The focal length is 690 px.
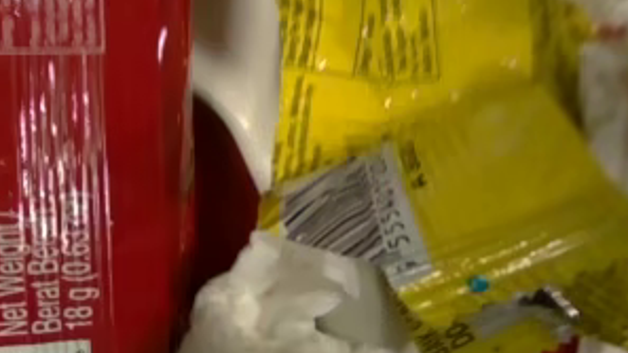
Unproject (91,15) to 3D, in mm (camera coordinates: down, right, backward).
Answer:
(-22, -31, -93)

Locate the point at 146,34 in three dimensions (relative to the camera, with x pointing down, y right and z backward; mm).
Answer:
(-20, -24, -95)

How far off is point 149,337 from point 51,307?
0.047 feet

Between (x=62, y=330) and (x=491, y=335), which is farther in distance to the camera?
(x=491, y=335)

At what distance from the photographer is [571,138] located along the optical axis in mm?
99

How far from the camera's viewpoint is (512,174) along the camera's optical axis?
98 millimetres

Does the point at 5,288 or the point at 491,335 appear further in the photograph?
the point at 491,335

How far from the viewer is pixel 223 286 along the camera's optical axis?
99 mm

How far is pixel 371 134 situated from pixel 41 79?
49 mm

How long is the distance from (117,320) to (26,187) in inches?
0.89

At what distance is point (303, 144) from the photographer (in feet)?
0.35

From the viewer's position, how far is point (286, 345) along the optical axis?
0.10m

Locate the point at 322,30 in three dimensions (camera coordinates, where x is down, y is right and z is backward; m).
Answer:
(-0.022, 0.001, -0.106)

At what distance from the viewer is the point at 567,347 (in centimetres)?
14.1

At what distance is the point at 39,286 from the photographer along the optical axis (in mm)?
92

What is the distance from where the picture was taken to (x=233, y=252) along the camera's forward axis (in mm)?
128

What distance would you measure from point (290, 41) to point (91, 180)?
0.04 metres

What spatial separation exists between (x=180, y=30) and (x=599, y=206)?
0.206 feet

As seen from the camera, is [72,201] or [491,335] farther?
[491,335]

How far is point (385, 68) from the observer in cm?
10.5
